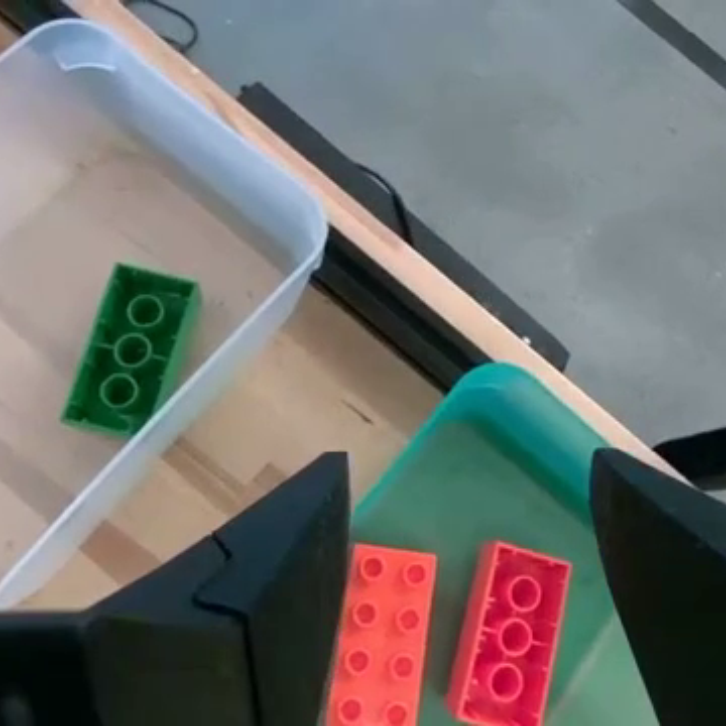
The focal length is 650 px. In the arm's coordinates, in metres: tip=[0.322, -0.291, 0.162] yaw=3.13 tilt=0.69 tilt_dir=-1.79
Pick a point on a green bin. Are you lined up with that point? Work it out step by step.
Green bin: pixel (575, 468)
Spot straight below the gripper: (372, 533)
Error right in the image ≈ 0.077 m
Error up in the image ≈ 0.024 m
Image right, in the arm's axes = (cos(yaw), sin(yaw)) = (cos(3.13), sin(3.13)) = (-1.000, 0.012)
Image up, in the arm's axes = (-sin(yaw), cos(yaw)) = (-0.012, -1.000)
Move = error right × image right + error up × image up = 0.077 × (-1.000, 0.012) + 0.024 × (-0.012, -1.000) = (-0.077, -0.023) m
New position = tip + move = (0.322, -0.291) + (-0.077, -0.023) = (0.245, -0.314) m
Length of the move = √((-0.077)² + (-0.023)²) = 0.080 m
Lined up (within 0.02 m)? 0.080 ≥ 0.02, so no
